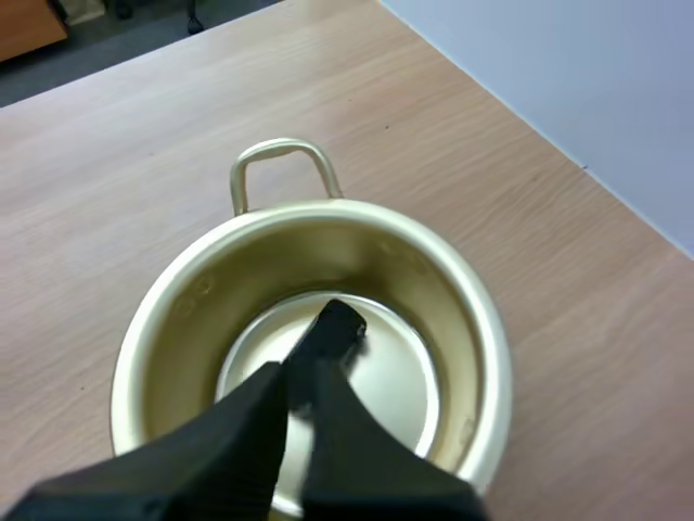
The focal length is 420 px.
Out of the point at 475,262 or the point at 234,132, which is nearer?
the point at 475,262

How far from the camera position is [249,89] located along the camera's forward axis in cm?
37.6

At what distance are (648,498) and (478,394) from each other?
0.118 m

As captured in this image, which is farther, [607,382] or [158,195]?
[158,195]

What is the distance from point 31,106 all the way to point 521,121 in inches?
17.11

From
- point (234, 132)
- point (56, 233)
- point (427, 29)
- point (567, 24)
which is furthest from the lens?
point (427, 29)

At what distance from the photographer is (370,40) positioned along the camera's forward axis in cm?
40.0

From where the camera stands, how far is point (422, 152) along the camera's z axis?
1.057 feet

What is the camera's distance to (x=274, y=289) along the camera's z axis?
232 mm

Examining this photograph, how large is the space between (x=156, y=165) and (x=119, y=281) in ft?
0.347

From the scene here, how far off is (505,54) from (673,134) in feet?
0.437

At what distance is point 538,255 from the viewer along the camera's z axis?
27.0 centimetres

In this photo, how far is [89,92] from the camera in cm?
39.1

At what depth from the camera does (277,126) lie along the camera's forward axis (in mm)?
349

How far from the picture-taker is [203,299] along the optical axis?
8.17 inches

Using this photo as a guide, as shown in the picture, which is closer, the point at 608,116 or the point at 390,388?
the point at 390,388

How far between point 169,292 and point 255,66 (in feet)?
0.918

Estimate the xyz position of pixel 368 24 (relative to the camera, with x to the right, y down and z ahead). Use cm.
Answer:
(1.8, -23.9, 41.4)

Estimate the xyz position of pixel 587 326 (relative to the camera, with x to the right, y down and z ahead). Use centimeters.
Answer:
(13.9, 3.6, 24.4)

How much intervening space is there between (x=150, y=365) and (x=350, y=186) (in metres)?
0.186

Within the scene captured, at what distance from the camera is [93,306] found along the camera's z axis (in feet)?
0.900

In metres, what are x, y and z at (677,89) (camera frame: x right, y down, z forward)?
(0.174, -0.093, 0.221)

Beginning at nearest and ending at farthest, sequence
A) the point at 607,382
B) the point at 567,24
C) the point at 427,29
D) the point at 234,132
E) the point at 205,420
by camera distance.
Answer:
the point at 205,420 < the point at 607,382 < the point at 567,24 < the point at 234,132 < the point at 427,29
